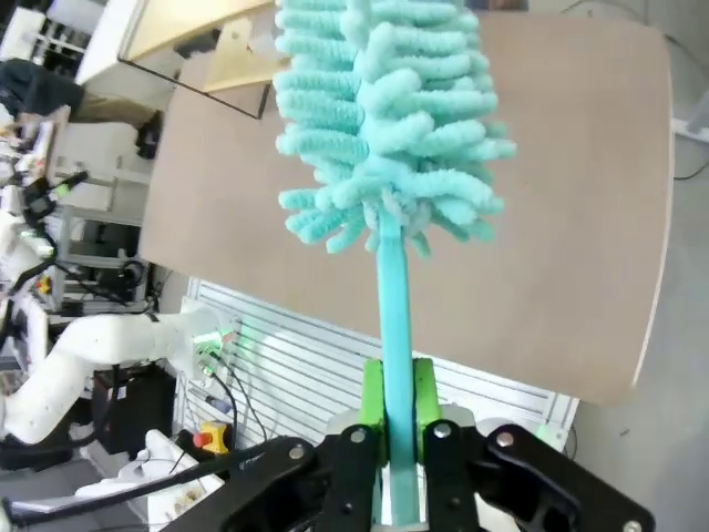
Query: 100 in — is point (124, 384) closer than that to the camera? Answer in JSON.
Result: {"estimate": true}
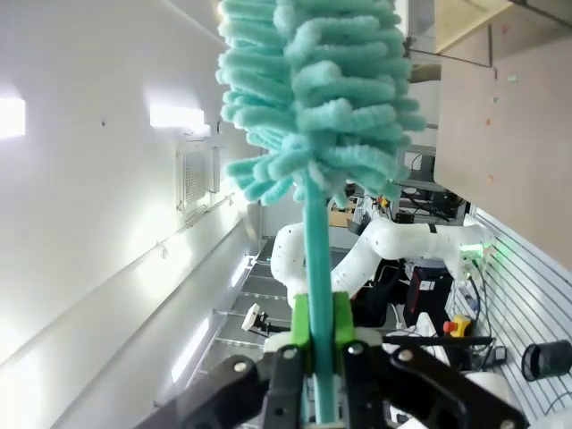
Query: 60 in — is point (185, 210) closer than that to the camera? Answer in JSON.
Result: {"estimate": false}
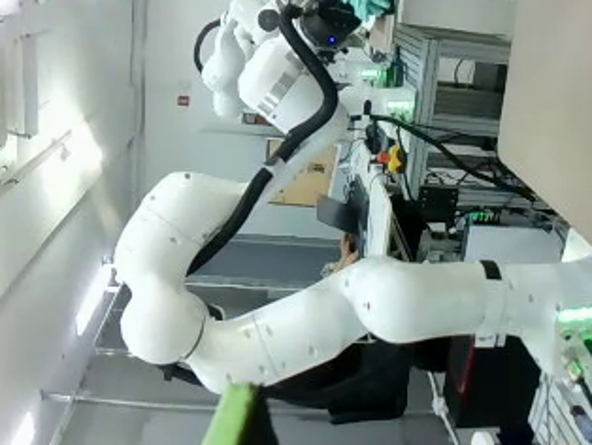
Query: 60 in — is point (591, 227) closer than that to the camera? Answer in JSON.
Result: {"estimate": true}
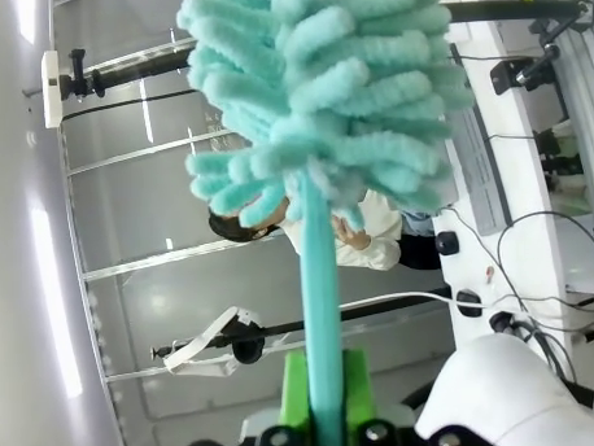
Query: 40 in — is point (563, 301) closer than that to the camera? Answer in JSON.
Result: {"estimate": true}
